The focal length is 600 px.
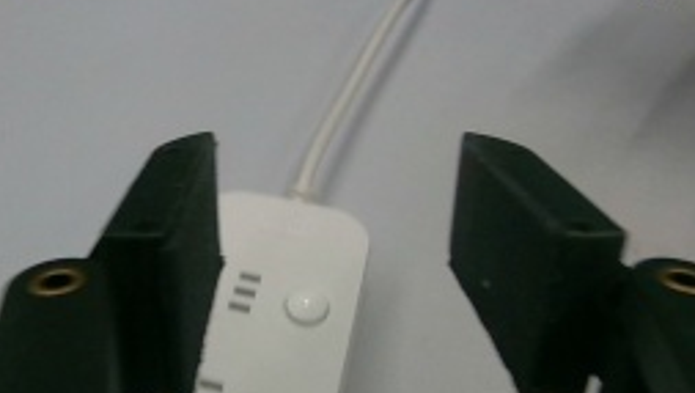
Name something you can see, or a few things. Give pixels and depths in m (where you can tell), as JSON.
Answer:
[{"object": "strip", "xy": [292, 344], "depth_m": 0.191}, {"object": "cord", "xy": [355, 81]}]

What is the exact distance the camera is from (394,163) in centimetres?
29.9

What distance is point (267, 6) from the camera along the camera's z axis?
0.40 m

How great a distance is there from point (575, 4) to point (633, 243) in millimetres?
213

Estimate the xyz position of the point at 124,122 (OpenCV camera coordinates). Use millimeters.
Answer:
(-119, -40, 308)

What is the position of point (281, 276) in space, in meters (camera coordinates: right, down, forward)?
(-0.024, 0.028, 0.209)

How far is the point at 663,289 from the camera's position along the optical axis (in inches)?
3.03

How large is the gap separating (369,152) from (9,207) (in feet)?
0.57

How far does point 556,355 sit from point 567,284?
1.1 centimetres

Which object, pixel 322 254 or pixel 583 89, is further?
pixel 583 89

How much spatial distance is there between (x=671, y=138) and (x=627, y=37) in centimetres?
9.8

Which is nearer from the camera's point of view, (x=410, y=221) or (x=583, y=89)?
(x=410, y=221)

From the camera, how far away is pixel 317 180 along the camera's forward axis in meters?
0.29

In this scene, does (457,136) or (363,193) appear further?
(457,136)

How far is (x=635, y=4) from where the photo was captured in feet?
1.38

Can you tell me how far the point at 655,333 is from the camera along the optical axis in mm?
70

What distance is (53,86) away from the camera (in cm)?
32.5

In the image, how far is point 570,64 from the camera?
0.37 metres
